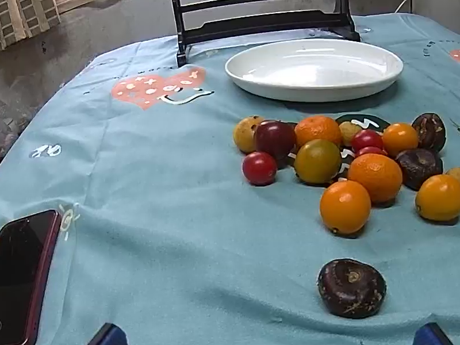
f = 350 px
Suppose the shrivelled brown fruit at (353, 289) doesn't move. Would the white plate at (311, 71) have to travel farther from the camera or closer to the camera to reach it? closer
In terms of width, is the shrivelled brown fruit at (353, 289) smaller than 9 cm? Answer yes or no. yes
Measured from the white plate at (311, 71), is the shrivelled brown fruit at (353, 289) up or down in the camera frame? down
